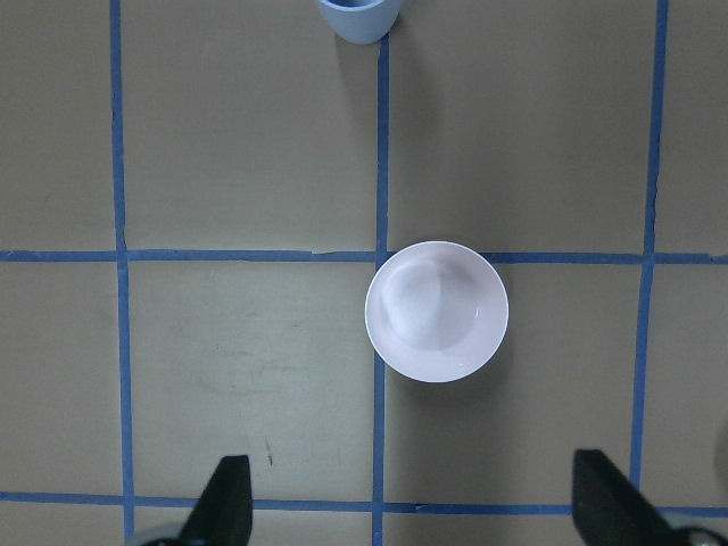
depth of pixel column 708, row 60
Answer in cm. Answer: 45.0 cm
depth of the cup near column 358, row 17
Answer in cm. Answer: 38.6 cm
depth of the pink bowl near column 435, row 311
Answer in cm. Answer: 48.1 cm
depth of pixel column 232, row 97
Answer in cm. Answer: 46.5 cm
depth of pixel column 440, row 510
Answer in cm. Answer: 50.8 cm
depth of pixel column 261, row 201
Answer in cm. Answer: 47.8 cm
